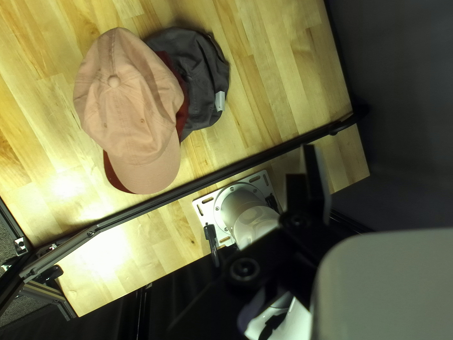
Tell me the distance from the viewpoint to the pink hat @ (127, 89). 522 millimetres or so.
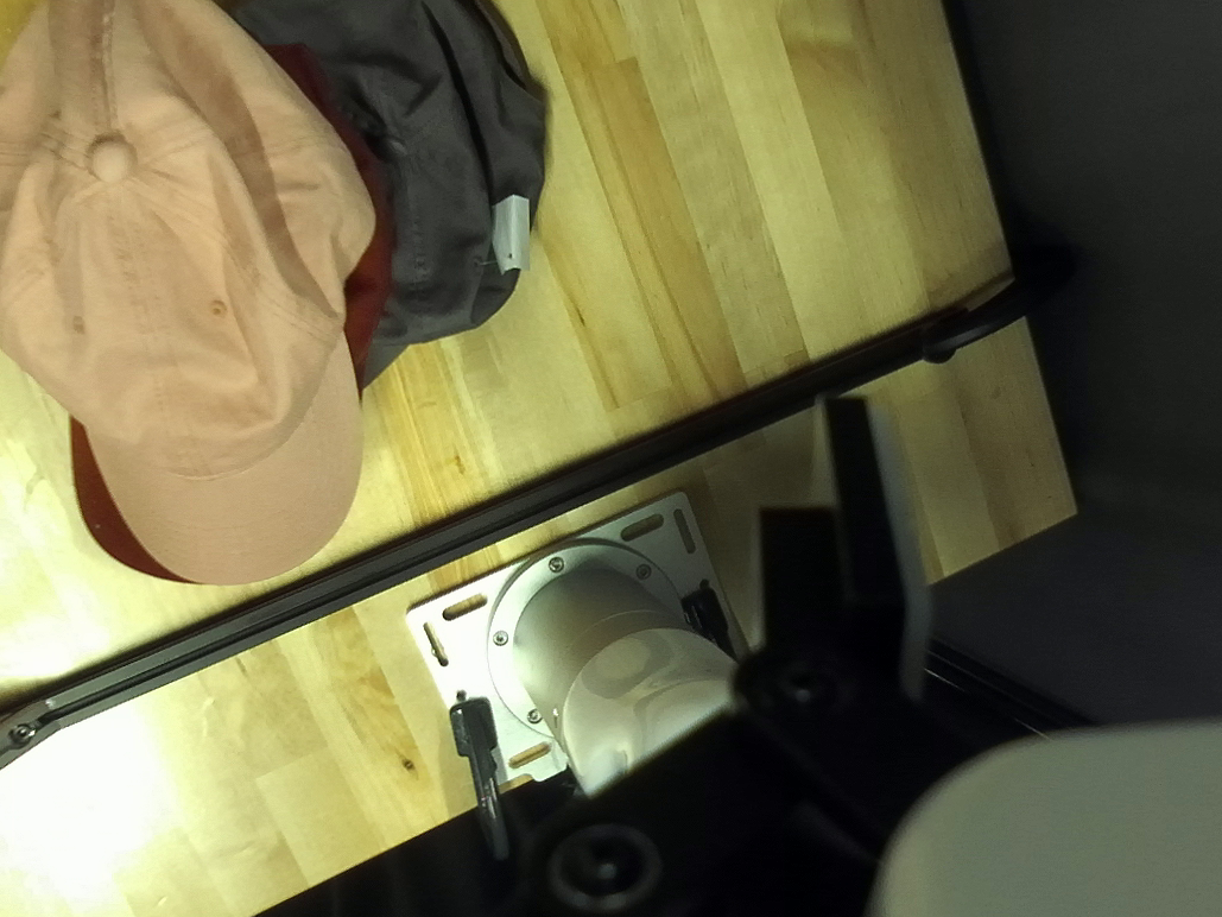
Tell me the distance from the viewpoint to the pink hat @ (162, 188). 522 millimetres or so.
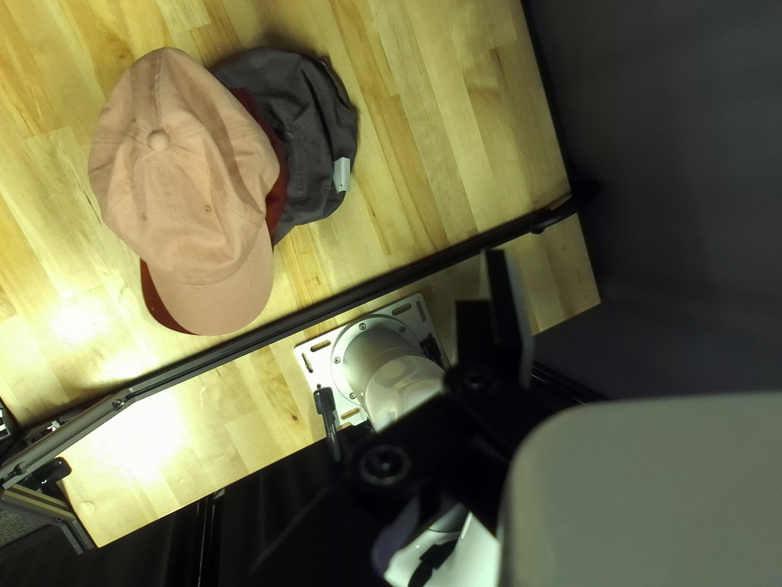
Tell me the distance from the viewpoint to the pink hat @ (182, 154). 522 millimetres or so.
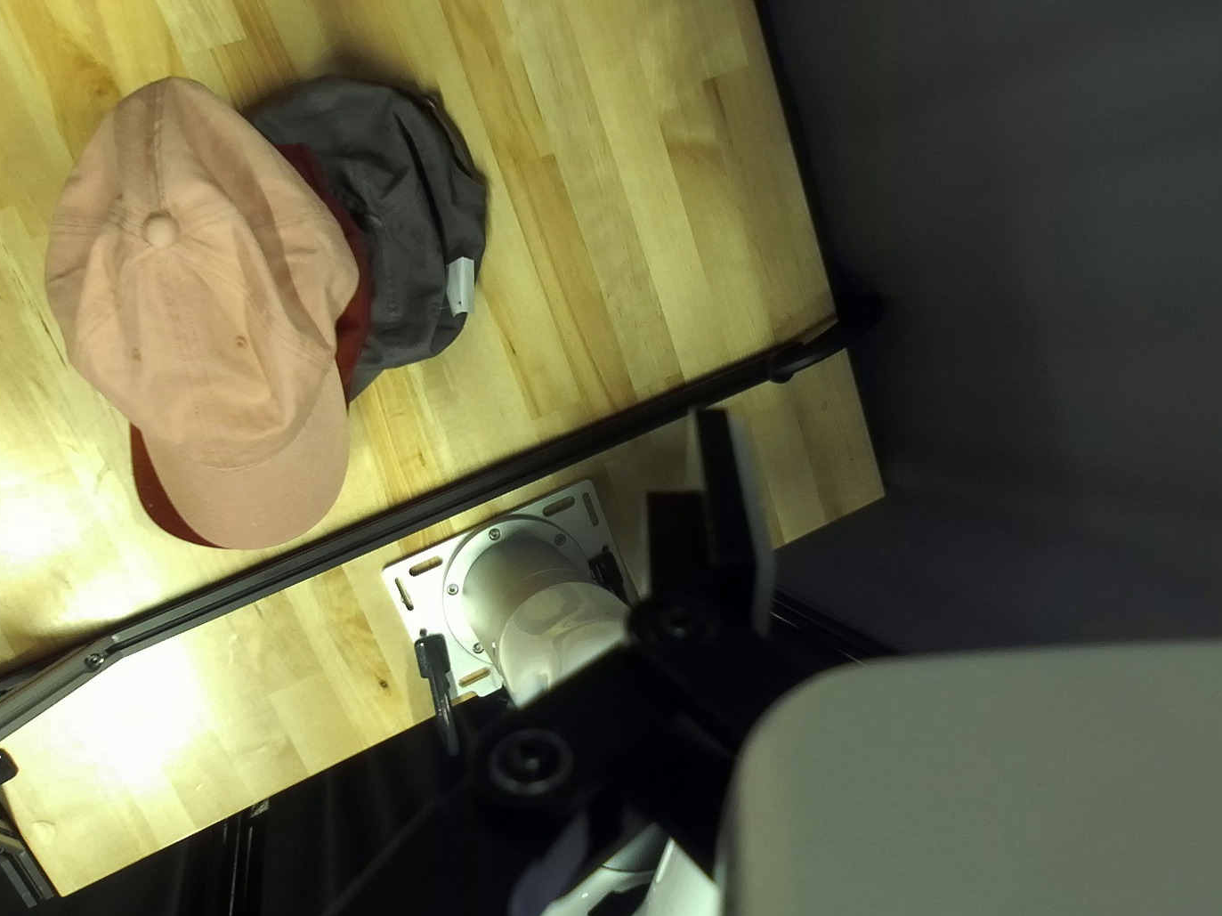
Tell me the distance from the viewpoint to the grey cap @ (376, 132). 613 millimetres or so.
